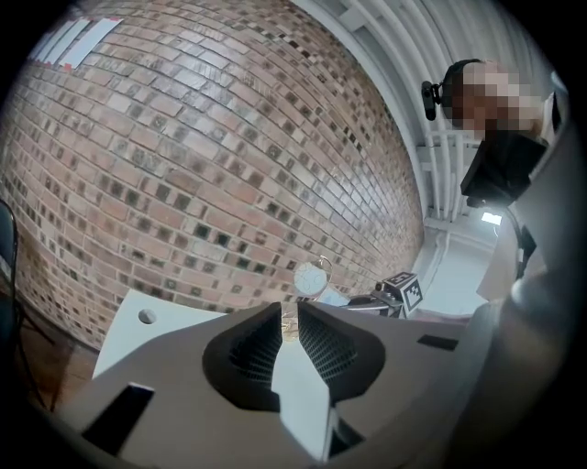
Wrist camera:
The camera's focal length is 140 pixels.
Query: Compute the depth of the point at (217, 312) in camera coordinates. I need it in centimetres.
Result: It's about 48.0 cm away.
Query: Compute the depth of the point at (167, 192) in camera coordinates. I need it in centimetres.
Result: It's about 33.6 cm away.
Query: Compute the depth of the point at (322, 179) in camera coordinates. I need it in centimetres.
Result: It's about 59.6 cm away.
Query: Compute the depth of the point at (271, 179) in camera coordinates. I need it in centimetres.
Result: It's about 48.9 cm away.
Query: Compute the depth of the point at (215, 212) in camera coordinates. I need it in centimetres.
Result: It's about 42.9 cm away.
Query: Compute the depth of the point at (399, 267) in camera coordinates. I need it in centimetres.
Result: It's about 166.9 cm away.
